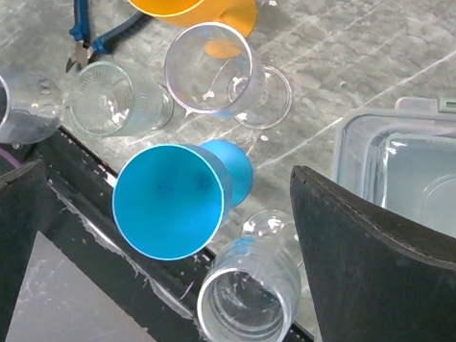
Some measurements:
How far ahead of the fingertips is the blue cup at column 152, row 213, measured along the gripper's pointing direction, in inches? 3.1 in
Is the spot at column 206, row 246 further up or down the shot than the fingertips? down
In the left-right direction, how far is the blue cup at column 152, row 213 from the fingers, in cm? left by 1.9 cm
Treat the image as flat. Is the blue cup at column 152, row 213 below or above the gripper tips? below
